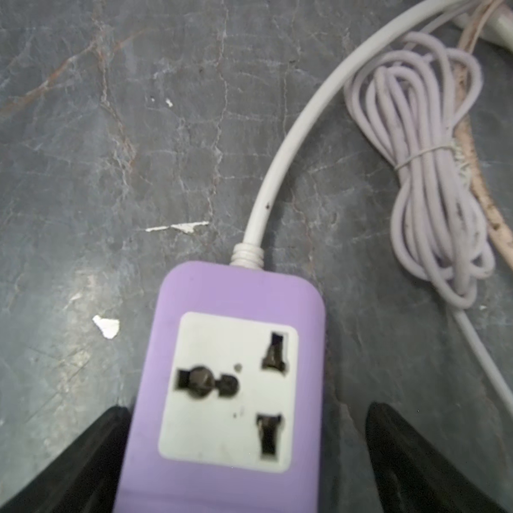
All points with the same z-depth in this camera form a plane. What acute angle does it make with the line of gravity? 72 deg
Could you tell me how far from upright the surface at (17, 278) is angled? 90 deg
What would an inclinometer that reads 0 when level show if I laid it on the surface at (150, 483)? 1 deg
